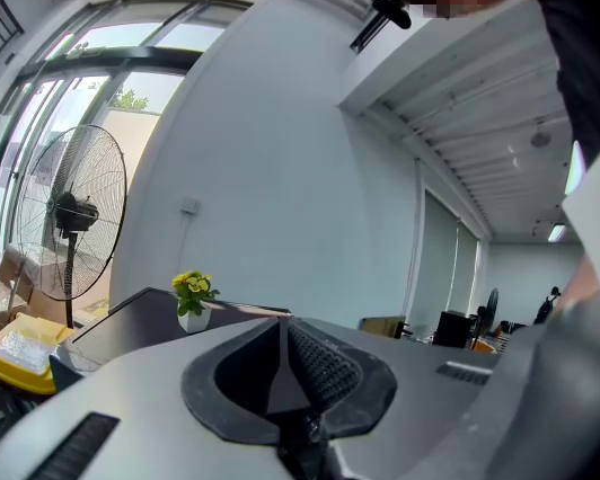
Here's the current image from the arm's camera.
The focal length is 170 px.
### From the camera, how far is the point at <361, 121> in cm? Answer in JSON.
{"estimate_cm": 133.6}

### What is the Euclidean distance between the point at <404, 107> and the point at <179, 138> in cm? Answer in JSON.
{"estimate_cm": 194.8}

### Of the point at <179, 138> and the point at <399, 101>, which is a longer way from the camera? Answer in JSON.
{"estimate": "point at <399, 101>"}

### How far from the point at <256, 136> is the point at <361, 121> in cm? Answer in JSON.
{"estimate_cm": 101.4}

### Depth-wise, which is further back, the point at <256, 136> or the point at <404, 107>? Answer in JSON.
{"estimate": "point at <404, 107>"}

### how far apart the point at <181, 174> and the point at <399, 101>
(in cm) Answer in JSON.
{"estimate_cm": 195.8}

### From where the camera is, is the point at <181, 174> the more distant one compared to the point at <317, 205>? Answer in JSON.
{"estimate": false}

